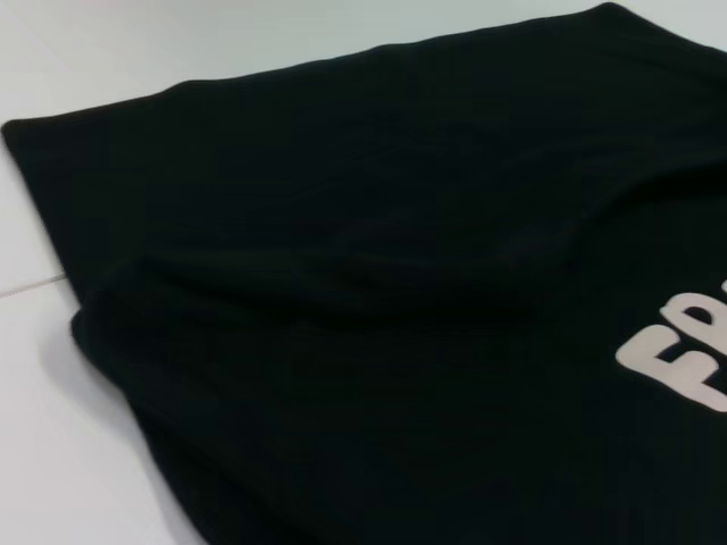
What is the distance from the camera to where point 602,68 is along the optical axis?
1.722ft

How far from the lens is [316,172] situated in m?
0.395

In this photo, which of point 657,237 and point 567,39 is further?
point 567,39

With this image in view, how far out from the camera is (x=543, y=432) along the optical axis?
0.253 metres

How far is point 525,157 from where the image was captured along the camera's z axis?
41.5cm

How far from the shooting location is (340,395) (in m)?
0.264

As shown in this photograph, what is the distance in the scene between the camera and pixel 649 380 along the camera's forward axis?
0.902ft

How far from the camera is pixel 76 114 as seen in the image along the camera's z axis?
0.441 meters

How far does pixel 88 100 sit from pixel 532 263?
315 millimetres

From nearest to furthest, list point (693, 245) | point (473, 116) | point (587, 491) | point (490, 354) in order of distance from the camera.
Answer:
point (587, 491)
point (490, 354)
point (693, 245)
point (473, 116)

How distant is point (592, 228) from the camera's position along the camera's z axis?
13.97 inches

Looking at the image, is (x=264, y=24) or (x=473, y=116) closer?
(x=473, y=116)

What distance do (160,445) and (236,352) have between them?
0.169 ft

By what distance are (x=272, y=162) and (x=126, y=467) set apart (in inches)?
8.30

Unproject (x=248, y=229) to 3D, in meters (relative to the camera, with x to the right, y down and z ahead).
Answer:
(-0.054, -0.023, 0.348)

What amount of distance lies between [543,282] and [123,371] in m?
0.186

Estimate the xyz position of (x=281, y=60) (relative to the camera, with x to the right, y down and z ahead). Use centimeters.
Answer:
(-5.6, -16.4, 52.6)

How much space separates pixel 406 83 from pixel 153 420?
326 millimetres

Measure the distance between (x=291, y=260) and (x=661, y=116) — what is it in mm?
294

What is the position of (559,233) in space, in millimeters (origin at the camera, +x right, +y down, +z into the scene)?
(101, -21, 345)

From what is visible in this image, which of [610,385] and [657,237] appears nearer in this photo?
[610,385]

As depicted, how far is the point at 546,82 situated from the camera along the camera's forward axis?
0.503 m

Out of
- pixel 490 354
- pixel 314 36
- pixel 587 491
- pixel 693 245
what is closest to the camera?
pixel 587 491
